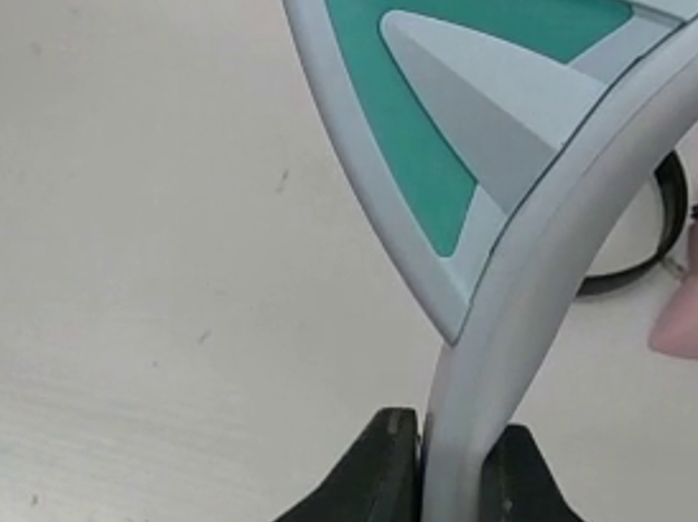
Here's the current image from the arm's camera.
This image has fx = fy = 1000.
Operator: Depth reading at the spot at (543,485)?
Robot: Estimated at 11.0 cm.
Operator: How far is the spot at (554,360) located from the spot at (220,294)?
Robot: The distance is about 18.2 cm.
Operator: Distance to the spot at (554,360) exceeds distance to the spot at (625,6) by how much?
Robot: By about 42.5 cm.
